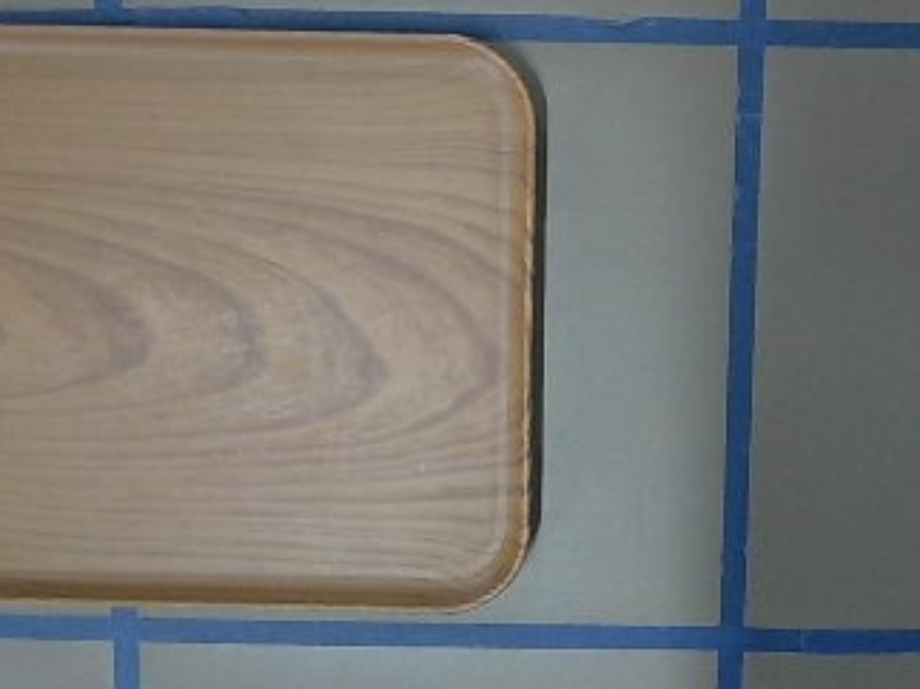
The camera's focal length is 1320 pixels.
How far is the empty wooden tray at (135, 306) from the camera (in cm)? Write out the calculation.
Real span ≈ 22.6 cm
Opposite edges: (124, 602), (133, 30)
Apparent span = sqrt((133 - 124)^2 + (602 - 30)^2) = 572 px
Depth = focal length * real span / apparent span = 1320 * 22.6 / 572 = 52.2 cm
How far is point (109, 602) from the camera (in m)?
0.527
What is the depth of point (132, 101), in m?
0.504
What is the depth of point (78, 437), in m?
0.519
